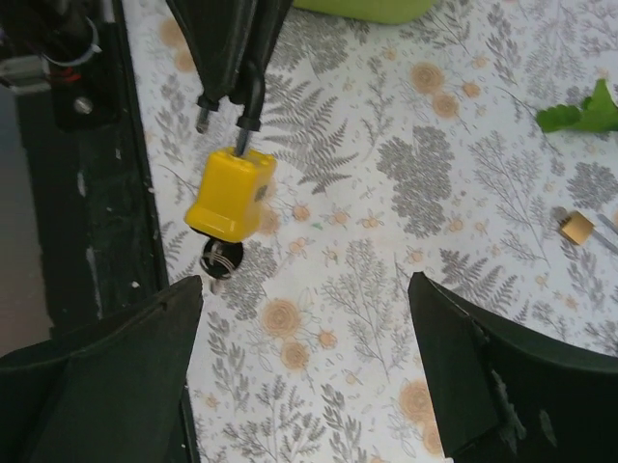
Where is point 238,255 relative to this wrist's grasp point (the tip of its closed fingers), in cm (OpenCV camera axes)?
(-3.3, -1.0, 3.5)

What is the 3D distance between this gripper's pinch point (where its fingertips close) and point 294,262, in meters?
0.27

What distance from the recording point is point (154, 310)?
0.11m

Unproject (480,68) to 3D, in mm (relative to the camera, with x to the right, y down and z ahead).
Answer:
(205, -201, 451)

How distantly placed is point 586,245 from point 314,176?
12.51 inches

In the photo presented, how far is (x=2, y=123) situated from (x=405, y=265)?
483 millimetres

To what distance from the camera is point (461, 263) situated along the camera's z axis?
0.42 m

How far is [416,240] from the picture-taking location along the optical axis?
42.0 centimetres

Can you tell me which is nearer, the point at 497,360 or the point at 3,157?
the point at 497,360

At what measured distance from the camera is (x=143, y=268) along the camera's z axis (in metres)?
0.41

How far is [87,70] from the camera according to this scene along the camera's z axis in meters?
0.43

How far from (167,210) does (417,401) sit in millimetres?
338

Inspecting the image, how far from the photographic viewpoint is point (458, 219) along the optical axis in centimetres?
42.5

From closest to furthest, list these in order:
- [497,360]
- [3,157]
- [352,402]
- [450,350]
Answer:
[497,360], [450,350], [352,402], [3,157]

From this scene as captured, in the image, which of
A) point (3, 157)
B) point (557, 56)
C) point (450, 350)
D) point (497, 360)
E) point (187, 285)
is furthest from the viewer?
point (557, 56)

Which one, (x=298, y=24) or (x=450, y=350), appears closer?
(x=450, y=350)

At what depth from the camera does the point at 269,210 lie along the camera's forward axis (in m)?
0.42

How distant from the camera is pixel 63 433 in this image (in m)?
0.07

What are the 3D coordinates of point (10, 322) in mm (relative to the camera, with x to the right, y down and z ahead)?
(-318, 93, 399)

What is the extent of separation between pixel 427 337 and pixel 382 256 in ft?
0.96

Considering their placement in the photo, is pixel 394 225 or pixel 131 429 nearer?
pixel 131 429

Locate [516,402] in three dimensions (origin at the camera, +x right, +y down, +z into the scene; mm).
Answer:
(40, 33, 73)

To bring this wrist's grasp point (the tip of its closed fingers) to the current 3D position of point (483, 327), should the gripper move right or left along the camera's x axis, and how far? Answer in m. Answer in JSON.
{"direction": "right", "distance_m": 0.044}

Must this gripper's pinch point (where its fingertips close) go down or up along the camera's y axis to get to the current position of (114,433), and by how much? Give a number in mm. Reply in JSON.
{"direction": "down", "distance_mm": 25}

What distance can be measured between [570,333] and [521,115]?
0.25 m

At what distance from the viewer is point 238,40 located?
5.77 inches

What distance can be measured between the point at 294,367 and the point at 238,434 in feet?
0.29
